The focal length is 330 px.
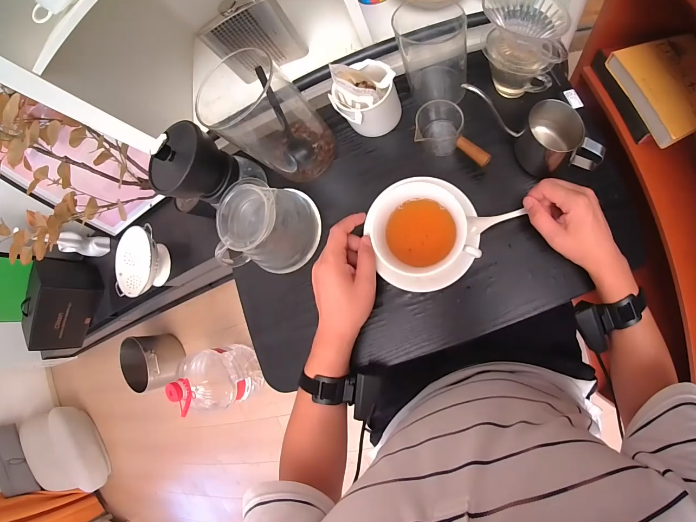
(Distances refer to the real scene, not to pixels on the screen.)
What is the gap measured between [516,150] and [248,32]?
423mm

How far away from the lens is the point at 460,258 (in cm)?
38.6

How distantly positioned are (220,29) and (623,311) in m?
0.652

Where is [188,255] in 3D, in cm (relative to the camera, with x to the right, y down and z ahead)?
(-53.9, -1.7, 103.2)

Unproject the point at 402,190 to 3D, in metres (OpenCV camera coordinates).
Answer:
(0.061, -0.079, 0.367)

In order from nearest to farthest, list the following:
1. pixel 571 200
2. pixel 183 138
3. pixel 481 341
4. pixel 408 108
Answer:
pixel 571 200
pixel 183 138
pixel 408 108
pixel 481 341

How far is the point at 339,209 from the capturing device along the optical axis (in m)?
0.471

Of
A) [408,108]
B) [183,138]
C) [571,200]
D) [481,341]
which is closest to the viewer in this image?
[571,200]

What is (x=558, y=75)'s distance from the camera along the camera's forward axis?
0.374m

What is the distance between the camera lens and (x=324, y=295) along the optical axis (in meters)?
0.391

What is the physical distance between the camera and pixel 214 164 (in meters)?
0.385

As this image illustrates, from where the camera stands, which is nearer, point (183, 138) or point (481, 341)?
point (183, 138)

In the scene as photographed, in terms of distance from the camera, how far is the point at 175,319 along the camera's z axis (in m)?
1.460

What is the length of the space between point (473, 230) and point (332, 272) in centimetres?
17.7

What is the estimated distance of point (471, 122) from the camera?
0.416 m

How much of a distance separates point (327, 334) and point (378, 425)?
25.8cm

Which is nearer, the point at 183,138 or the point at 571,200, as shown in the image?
the point at 571,200

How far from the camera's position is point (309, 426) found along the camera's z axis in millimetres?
372

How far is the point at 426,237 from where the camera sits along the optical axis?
1.263ft

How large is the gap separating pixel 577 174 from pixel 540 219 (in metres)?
0.379

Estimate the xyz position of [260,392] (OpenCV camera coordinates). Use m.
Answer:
(-0.346, 0.497, 1.175)

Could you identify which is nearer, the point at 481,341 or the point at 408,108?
the point at 408,108

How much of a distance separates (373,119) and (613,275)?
37.8 centimetres
